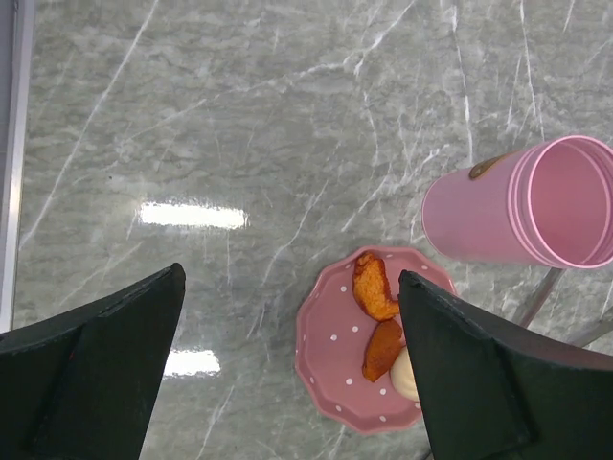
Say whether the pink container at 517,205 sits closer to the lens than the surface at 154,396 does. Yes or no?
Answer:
No.
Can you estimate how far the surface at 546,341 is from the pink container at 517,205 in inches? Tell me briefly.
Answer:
I'd say 9.7 inches.
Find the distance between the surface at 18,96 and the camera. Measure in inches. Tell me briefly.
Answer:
I'd estimate 13.7 inches.
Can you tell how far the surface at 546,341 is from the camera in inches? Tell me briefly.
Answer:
Its depth is about 3.2 inches.
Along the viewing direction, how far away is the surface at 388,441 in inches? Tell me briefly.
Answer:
16.3 inches.
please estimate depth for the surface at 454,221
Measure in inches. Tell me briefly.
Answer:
The surface at 454,221 sits about 14.9 inches away.
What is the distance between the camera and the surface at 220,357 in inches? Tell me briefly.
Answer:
Somewhere near 14.8 inches.
